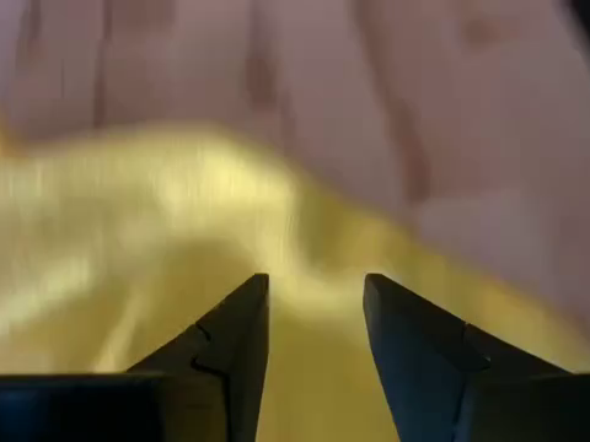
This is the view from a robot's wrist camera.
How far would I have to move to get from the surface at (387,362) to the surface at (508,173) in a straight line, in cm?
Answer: My estimate is 10.4 cm.
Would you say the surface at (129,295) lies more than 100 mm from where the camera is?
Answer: Yes
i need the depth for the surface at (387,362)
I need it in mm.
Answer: I'd estimate 89 mm.
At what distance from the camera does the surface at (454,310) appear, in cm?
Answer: I'd say 13.9 cm.
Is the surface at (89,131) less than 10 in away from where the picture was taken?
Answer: Yes
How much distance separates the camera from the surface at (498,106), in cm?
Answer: It's roughly 16.7 cm from the lens.
